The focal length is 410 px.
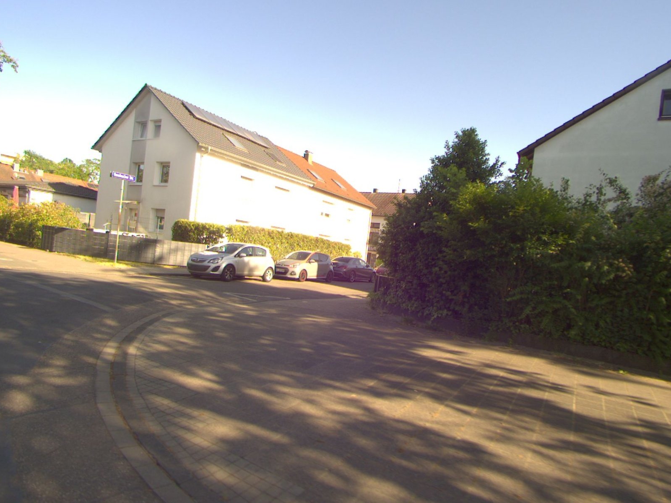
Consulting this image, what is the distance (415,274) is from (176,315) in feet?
17.7

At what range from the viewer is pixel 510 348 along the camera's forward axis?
24.9 feet

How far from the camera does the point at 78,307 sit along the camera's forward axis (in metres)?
7.46

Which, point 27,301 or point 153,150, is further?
point 153,150

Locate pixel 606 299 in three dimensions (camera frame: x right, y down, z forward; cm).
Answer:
(478, 81, 725)

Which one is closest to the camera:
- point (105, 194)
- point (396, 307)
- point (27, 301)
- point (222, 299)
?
point (27, 301)

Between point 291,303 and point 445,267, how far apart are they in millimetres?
4879

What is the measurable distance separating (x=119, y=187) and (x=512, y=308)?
26949 mm

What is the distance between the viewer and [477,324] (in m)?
8.32

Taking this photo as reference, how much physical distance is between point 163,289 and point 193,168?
562 inches

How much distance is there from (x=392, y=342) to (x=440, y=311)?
214 centimetres

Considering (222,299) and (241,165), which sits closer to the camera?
(222,299)

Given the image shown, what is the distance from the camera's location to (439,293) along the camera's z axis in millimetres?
9133

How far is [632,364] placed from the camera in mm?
6949

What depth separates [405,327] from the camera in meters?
8.91

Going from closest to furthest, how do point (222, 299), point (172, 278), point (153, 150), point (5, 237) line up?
point (222, 299) → point (172, 278) → point (5, 237) → point (153, 150)

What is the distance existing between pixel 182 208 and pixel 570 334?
21.6 metres

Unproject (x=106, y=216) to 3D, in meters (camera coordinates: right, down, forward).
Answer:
(-15.60, -2.29, 28.33)

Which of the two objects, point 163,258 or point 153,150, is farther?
point 153,150

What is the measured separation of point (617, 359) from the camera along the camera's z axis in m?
7.06

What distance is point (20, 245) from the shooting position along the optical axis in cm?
1939

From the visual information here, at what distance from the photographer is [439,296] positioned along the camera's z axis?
29.6 feet

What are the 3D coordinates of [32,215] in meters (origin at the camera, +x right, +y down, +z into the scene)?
(-14.17, -1.62, 19.48)
